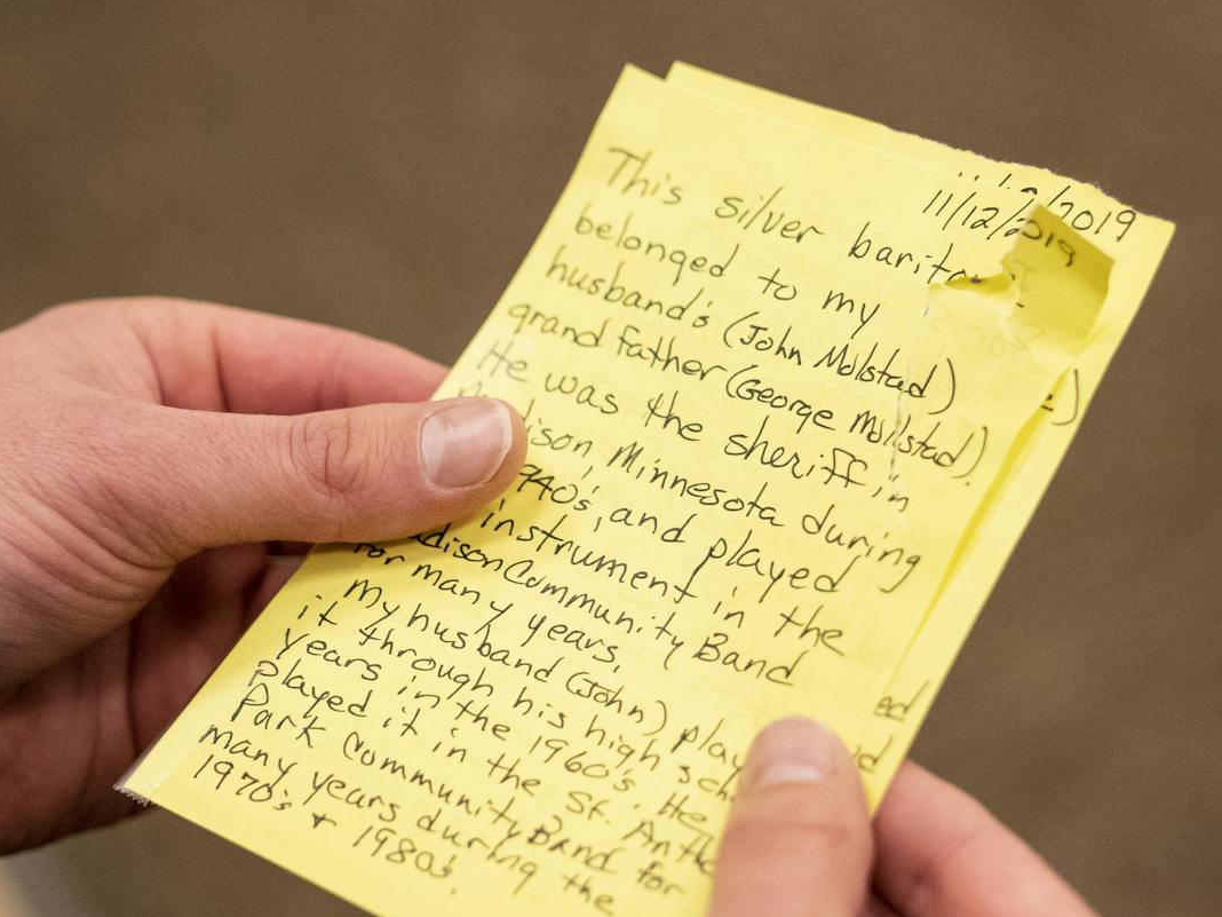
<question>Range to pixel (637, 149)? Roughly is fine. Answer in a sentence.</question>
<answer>In this image, the depth of pixel (637, 149) is roughly 14 inches.</answer>
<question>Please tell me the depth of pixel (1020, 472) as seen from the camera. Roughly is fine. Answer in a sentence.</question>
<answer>In camera coordinates, pixel (1020, 472) has a depth of 12 inches.</answer>
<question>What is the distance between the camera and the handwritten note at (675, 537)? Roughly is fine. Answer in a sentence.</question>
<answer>The distance between the lens and the handwritten note at (675, 537) is 13 inches.</answer>
